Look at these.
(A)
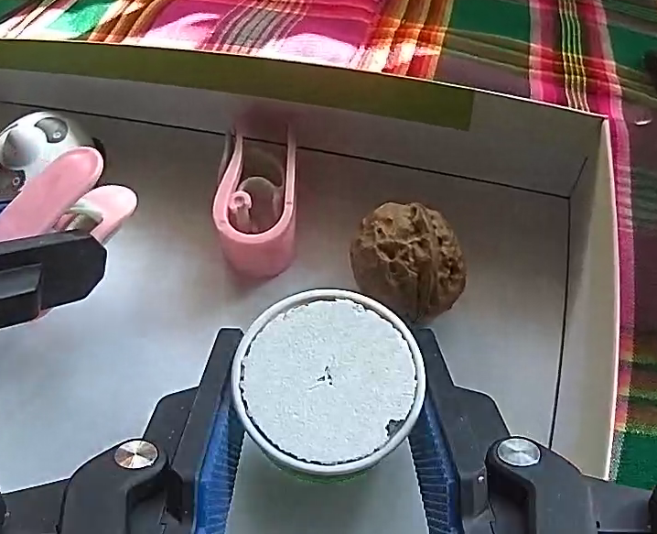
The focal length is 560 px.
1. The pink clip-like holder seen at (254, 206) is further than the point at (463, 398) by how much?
Approx. 2.3 inches.
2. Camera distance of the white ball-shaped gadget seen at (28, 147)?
Approx. 6.2 inches.
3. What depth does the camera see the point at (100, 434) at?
Approx. 5.2 inches.
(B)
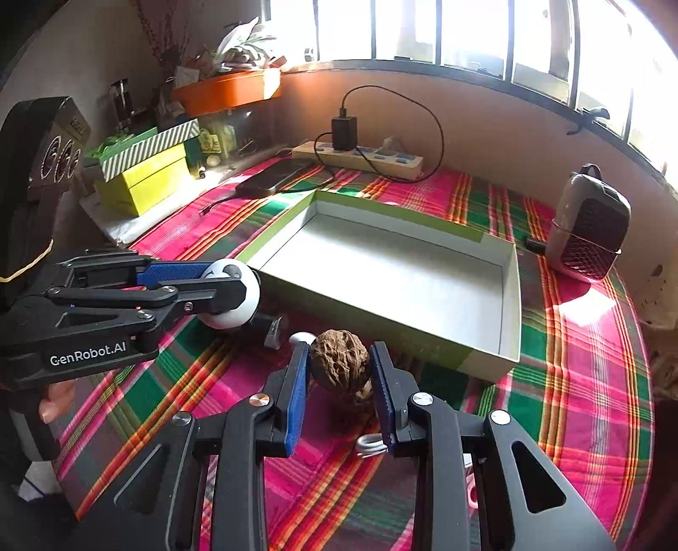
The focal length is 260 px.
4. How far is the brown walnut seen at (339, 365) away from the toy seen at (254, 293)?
Approx. 3.2 inches.
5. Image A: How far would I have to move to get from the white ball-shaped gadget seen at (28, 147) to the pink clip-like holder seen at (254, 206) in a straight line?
Approx. 3.0 inches.
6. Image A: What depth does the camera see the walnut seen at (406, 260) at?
Approx. 5.1 inches.
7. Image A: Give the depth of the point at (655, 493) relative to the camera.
Approx. 2.8 inches.
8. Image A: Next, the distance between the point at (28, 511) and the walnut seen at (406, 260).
Approx. 3.7 inches.
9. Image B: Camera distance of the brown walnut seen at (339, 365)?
Approx. 4.0 inches.
